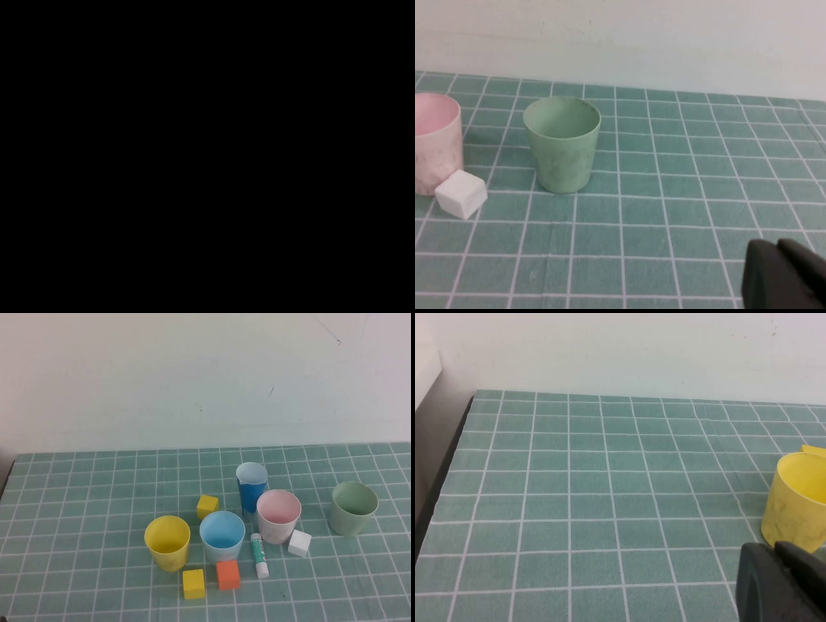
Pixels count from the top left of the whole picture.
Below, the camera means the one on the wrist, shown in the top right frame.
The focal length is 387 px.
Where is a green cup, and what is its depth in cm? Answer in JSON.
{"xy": [563, 151], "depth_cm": 37.8}
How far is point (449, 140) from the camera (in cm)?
38.0
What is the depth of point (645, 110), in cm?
59.2
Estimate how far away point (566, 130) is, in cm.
45.1
